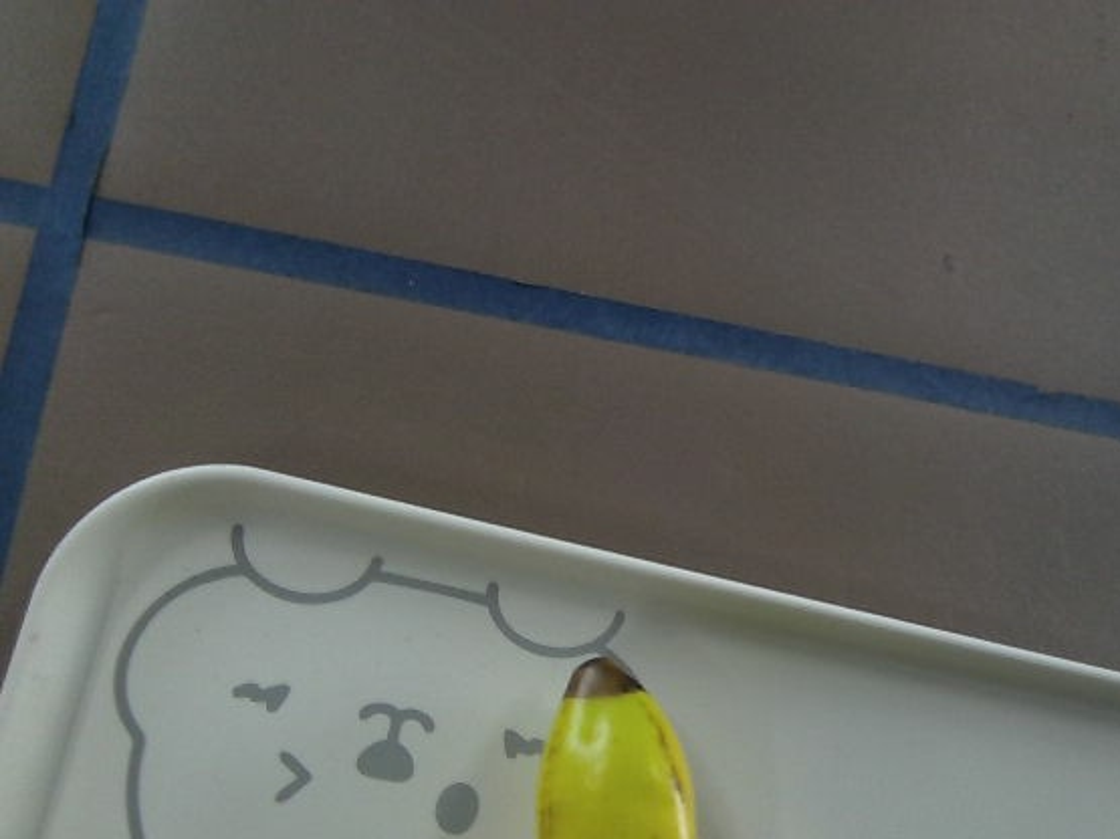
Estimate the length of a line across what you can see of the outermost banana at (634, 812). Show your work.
Actual span ≈ 3.0 cm
Edge pixels: (537, 812), (693, 812)
Span in pixels = 693 - 537 = 156 px
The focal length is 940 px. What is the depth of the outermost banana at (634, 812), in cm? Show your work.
Depth = focal length · actual span / span in pixels = 940 · 3.0 / 156 = 18.1 cm
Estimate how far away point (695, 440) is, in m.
0.224
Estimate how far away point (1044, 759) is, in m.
0.228
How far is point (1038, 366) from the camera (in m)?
0.244
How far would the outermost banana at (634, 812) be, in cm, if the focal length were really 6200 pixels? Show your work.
Depth = focal length · actual span / span in pixels = 6200 · 3.0 / 156 = 119.2 cm
